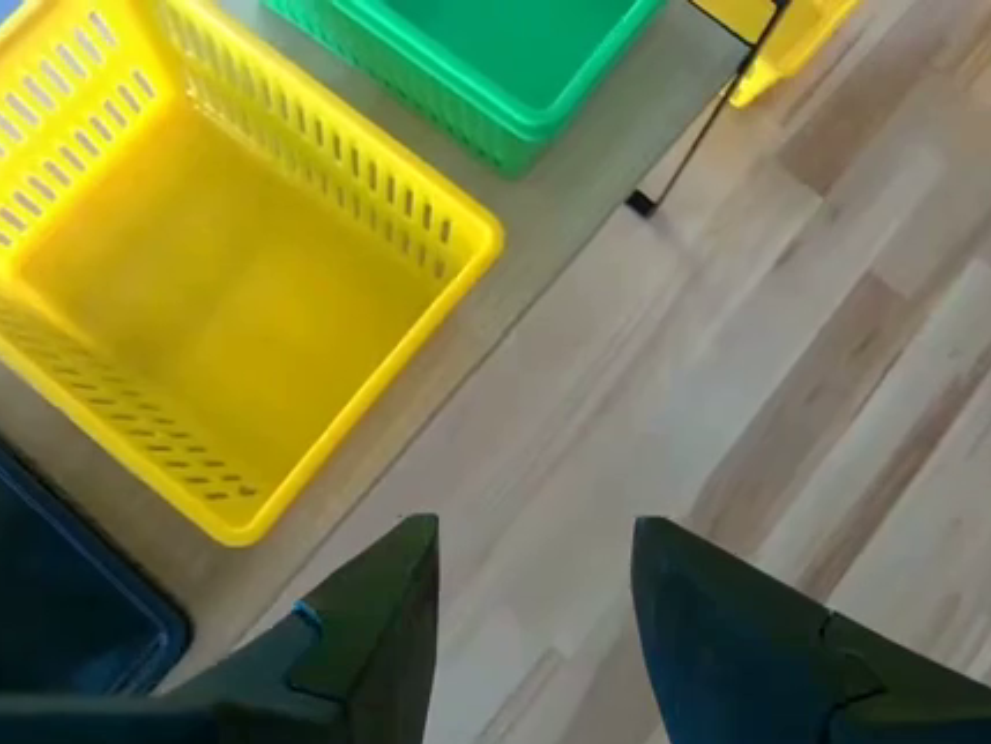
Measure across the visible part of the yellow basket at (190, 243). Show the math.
Real size ≈ 11.5 cm
Edges: (30, 382), (295, 67)
Size in the image = √((295 − 30)² + (382 − 67)²) = 412 px
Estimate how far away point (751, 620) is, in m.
0.073
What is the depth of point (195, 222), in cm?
26.7
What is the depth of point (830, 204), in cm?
43.6
